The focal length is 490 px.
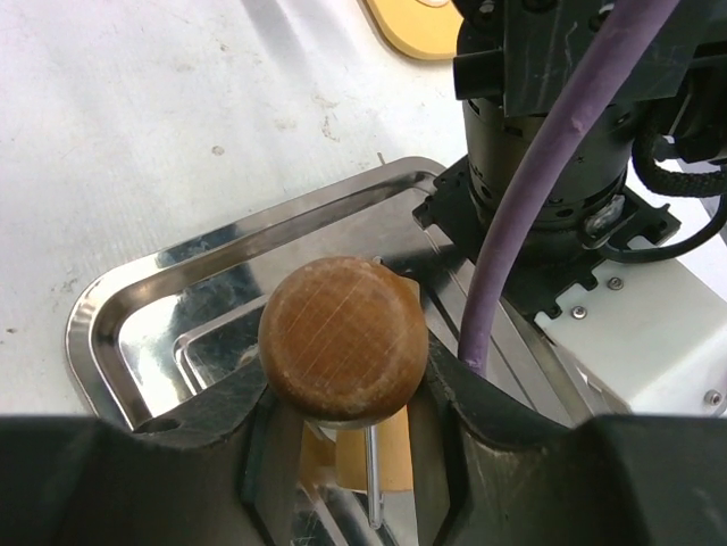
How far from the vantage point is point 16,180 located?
23.6 centimetres

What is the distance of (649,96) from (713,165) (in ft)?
0.209

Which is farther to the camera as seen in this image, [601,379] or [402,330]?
[601,379]

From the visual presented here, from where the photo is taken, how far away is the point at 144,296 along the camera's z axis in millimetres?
243

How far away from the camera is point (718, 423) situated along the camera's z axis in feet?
0.112

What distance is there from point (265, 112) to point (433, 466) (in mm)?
269

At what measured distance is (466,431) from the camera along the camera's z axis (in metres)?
0.070

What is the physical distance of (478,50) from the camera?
0.394ft

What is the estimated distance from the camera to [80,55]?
27.1 cm

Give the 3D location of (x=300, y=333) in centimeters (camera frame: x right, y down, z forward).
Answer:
(-1.1, 1.1, 9.0)

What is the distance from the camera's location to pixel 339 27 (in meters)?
0.364

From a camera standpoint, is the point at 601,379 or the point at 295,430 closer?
the point at 295,430

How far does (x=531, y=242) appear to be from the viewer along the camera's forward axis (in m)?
0.200

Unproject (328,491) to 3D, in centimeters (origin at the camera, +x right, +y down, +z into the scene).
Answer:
(-1.7, 10.9, 24.4)

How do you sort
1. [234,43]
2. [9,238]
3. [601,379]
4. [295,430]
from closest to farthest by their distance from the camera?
[295,430] → [601,379] → [9,238] → [234,43]

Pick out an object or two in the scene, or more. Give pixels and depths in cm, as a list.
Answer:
- wooden rolling pin [344,334]: 9.0 cm

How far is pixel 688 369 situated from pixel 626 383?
22 millimetres

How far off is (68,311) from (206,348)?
0.064 m
